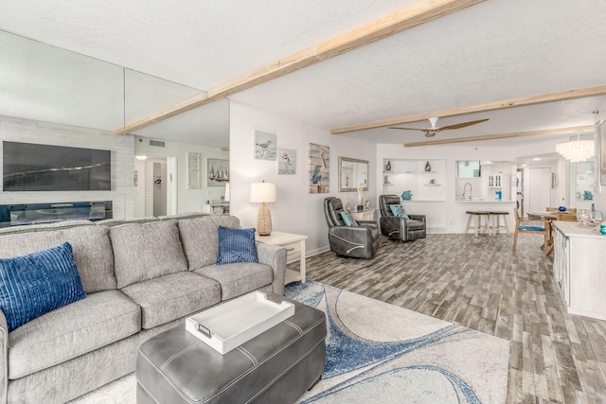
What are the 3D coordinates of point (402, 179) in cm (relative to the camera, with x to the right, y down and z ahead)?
(283, -64, 779)

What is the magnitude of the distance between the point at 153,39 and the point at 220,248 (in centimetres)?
192

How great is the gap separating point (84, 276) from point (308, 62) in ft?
8.02

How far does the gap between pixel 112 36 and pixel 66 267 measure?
1.78 m

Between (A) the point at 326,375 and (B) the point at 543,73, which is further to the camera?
(B) the point at 543,73

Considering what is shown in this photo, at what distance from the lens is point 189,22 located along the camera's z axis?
1.99m

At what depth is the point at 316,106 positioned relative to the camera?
3.94m

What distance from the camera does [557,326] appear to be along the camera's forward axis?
243cm

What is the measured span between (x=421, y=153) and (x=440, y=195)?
130 cm

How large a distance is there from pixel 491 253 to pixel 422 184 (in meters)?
2.98

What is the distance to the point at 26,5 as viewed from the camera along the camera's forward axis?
1.83 meters

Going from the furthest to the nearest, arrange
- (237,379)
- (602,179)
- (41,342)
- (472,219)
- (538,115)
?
(472,219)
(538,115)
(602,179)
(41,342)
(237,379)

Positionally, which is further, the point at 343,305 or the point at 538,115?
the point at 538,115

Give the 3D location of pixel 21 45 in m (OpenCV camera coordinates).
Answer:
(-2.26, -1.25, 2.21)

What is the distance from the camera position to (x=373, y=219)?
22.8 feet

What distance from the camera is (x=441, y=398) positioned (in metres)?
1.62

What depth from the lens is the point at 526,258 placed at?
479cm

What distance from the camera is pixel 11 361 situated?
135 centimetres

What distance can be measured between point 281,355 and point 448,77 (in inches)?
121

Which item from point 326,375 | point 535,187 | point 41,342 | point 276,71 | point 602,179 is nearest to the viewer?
point 41,342

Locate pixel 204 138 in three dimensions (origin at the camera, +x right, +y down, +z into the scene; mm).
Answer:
(-1243, -805, 3492)

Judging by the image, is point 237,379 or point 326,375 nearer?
point 237,379

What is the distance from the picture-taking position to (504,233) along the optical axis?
7.31m
